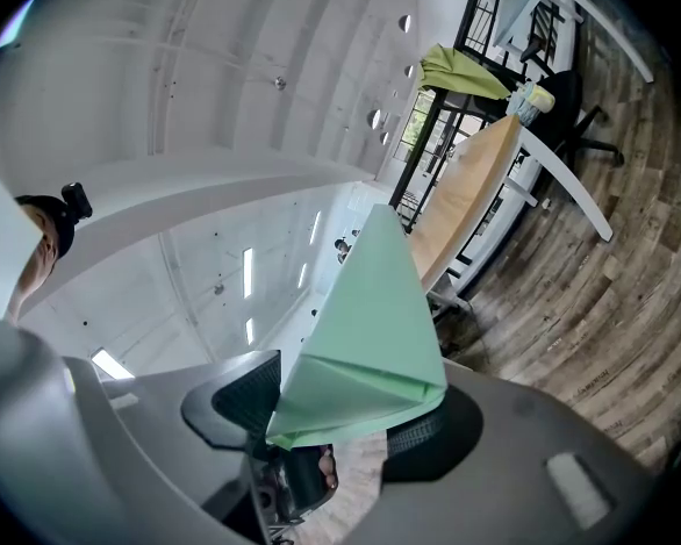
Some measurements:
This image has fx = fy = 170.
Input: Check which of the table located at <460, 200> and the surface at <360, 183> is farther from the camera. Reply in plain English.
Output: The surface at <360, 183> is deeper.
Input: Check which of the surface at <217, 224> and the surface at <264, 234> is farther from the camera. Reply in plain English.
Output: The surface at <264, 234> is deeper.
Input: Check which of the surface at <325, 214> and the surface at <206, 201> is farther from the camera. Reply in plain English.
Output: The surface at <325, 214> is deeper.
